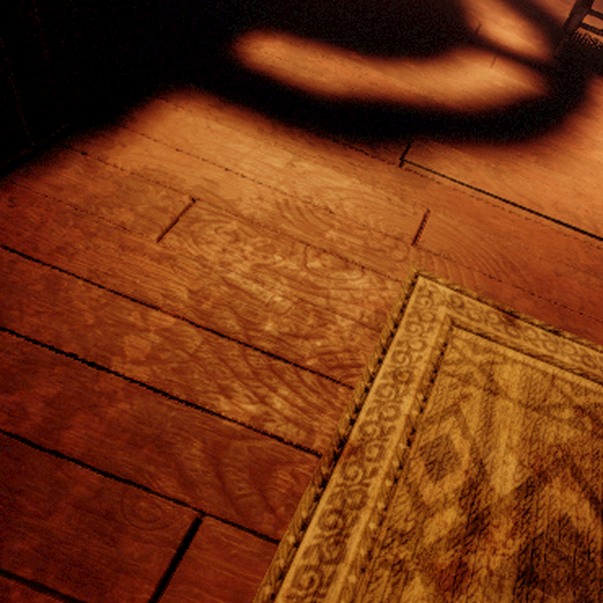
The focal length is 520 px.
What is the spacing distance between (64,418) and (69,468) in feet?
0.45

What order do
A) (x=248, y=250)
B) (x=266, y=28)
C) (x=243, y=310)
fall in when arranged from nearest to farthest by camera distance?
1. (x=243, y=310)
2. (x=248, y=250)
3. (x=266, y=28)

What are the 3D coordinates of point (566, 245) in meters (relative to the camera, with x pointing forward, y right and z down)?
(2.13, 1.13, -0.24)

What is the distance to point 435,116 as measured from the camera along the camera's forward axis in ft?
8.93

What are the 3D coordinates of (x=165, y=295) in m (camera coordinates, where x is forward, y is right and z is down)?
(1.62, -0.38, 0.00)

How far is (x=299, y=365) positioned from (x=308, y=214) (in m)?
0.71

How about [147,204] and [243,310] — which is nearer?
[243,310]

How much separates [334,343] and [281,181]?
0.80 meters

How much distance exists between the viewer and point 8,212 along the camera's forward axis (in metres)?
1.77

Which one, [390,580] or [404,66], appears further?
[404,66]

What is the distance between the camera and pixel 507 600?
106 cm

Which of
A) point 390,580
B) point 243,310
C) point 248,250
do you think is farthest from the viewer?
point 248,250

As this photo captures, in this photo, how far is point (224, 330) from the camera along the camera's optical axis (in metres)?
1.56

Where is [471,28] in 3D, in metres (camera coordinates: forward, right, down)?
(3.72, 1.19, -1.84)

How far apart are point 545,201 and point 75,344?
1.97m

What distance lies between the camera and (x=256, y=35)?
2.98 metres

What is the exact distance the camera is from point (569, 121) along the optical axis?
2.99 meters

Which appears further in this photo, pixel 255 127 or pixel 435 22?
pixel 435 22

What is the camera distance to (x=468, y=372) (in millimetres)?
1525

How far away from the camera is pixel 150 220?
184cm

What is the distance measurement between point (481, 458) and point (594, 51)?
3.89m

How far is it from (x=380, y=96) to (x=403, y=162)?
22.3 inches

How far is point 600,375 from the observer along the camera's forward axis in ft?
5.20
